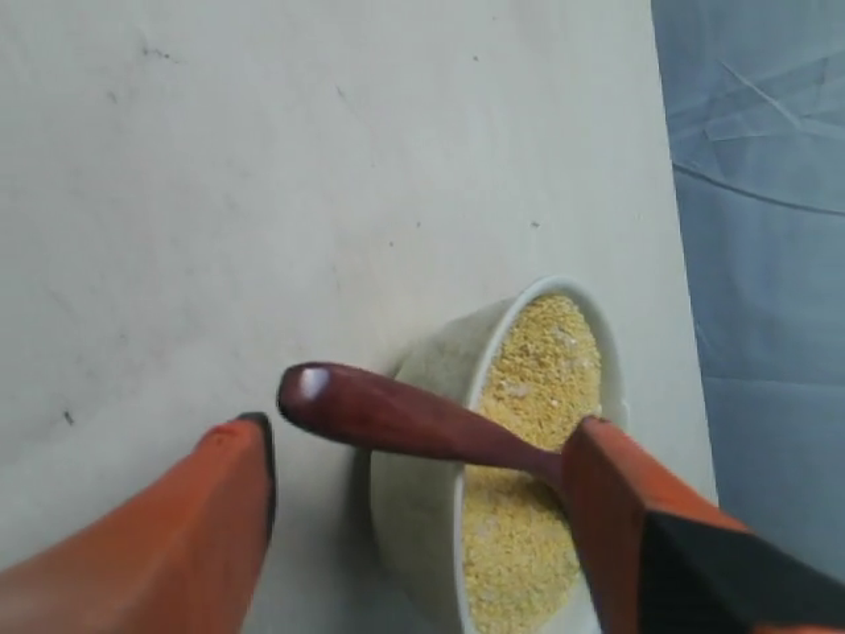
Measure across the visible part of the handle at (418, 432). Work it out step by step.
Actual size ≈ 1.3 cm
Opposite edges: (413, 454), (429, 393)
Size in the image = sqrt((429 - 413)^2 + (454 - 393)^2) = 63 px
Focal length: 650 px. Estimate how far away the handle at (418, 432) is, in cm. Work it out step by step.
Depth = focal length * actual size / size in the image = 650 * 1.3 / 63 = 13.4 cm
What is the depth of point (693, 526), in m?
0.08
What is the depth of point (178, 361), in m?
0.16
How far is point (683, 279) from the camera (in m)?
0.52
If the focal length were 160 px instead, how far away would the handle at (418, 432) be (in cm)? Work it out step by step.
Depth = focal length * actual size / size in the image = 160 * 1.3 / 63 = 3.3 cm
